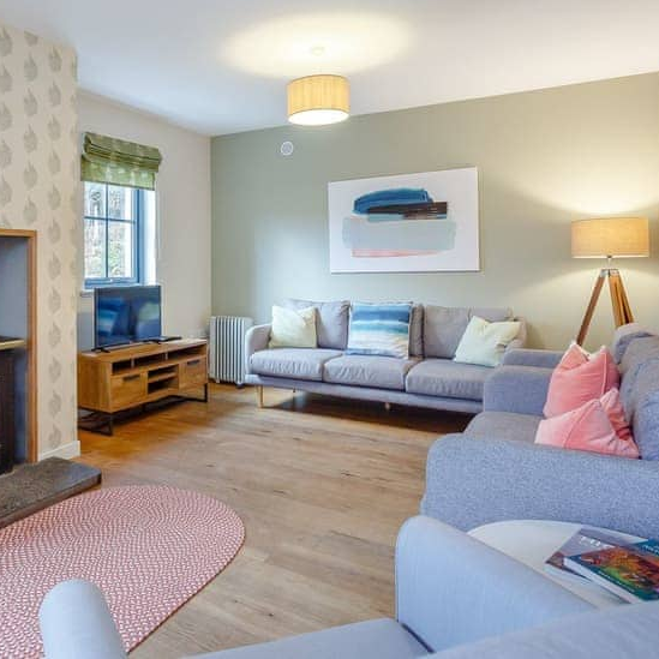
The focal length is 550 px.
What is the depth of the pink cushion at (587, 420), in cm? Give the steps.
Edge pixels: (534, 441), (635, 441)
True size ≈ 32.5 cm
Apparent size = 635 − 534 = 101 px
Distance = focal length × true size ÷ apparent size = 550 × 32.5 ÷ 101 = 177.0 cm
